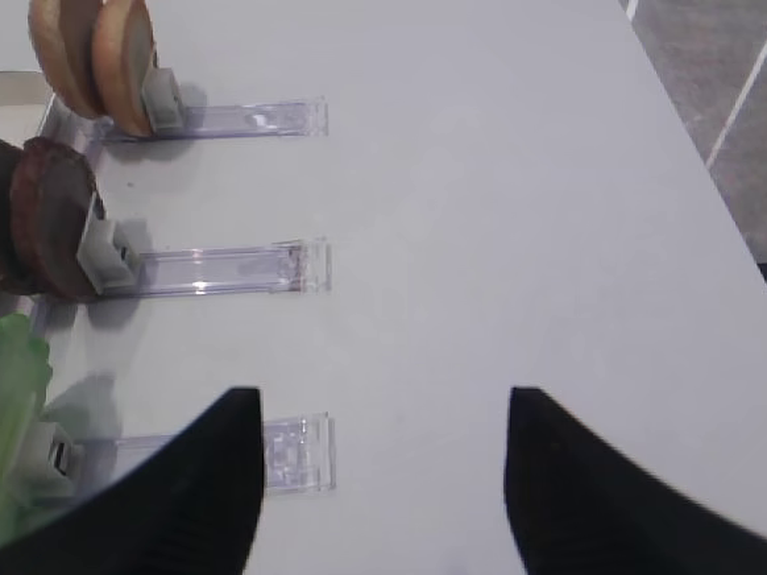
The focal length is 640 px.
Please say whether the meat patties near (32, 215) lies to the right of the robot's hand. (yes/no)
no

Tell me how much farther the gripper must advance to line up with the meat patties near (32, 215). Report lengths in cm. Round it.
~21 cm

